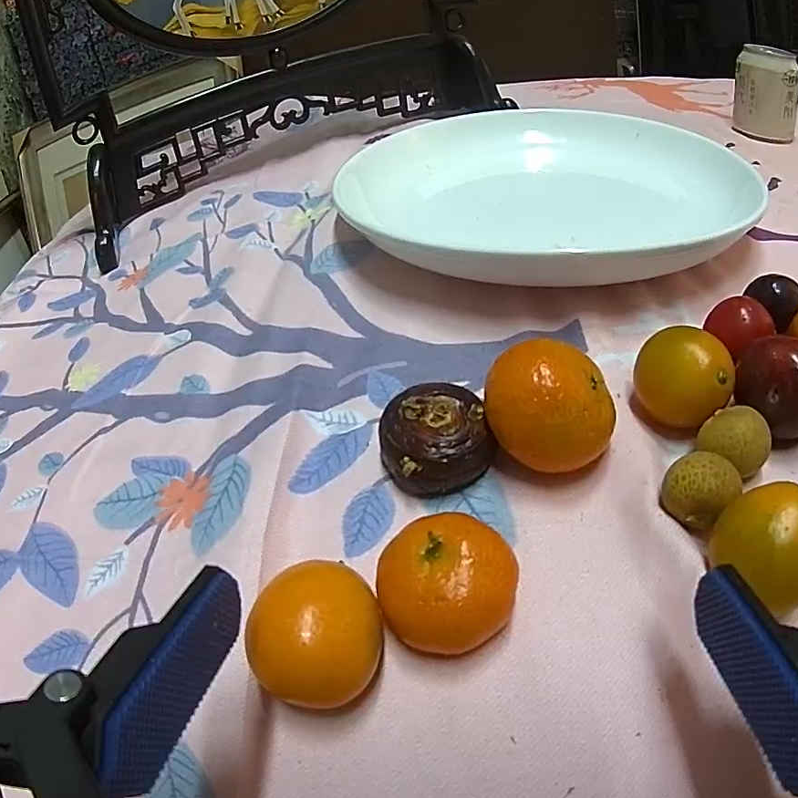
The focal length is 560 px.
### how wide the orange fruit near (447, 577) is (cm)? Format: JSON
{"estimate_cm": 3.6}

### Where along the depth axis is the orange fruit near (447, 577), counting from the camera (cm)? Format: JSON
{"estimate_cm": 13.5}

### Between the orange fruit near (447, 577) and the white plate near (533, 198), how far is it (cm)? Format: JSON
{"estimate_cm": 27.2}

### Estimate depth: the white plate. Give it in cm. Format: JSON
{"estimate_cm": 33.7}

